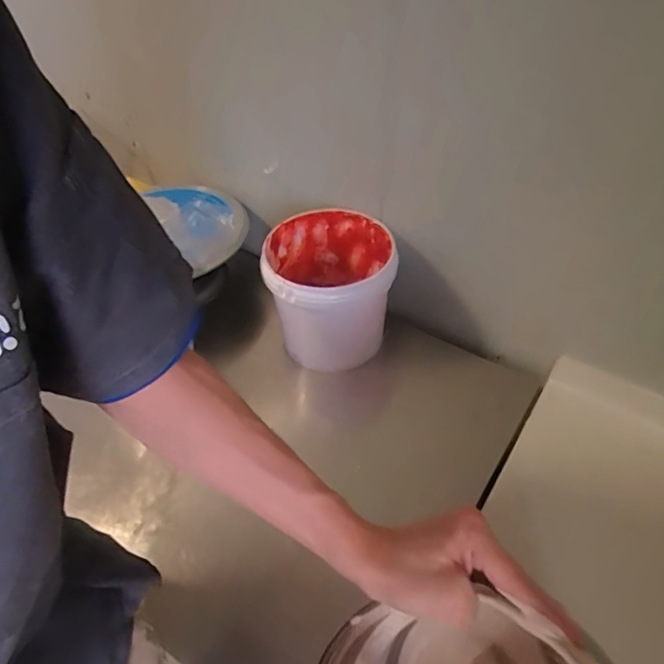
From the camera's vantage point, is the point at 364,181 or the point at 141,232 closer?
the point at 141,232

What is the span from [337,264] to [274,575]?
50.2cm

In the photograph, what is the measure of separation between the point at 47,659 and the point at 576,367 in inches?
28.34

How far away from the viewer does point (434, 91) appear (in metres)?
0.642

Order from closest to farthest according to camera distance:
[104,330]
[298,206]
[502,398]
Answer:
[104,330], [502,398], [298,206]

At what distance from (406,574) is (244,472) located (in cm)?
13.5

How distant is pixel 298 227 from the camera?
820 millimetres

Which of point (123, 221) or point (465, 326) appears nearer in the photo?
point (123, 221)

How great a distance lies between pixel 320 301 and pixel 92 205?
1.437 feet

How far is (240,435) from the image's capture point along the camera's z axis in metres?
0.379

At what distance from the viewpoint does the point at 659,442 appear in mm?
714

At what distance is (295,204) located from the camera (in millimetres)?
904

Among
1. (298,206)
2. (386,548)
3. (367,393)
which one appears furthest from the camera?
(298,206)

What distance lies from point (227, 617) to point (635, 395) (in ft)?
2.073

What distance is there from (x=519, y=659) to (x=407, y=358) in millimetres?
446

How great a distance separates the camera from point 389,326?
0.894 m

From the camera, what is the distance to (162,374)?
376 mm

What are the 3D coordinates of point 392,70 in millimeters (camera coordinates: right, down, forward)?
(80, -345, 660)

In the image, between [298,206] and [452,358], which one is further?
[298,206]

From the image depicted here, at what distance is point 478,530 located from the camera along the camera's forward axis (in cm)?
34.0

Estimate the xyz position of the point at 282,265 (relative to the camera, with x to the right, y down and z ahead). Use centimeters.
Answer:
(-8.3, -11.1, 83.5)

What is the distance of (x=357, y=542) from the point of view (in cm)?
35.8

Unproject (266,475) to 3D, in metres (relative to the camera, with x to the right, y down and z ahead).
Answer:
(-0.049, 0.107, 0.373)
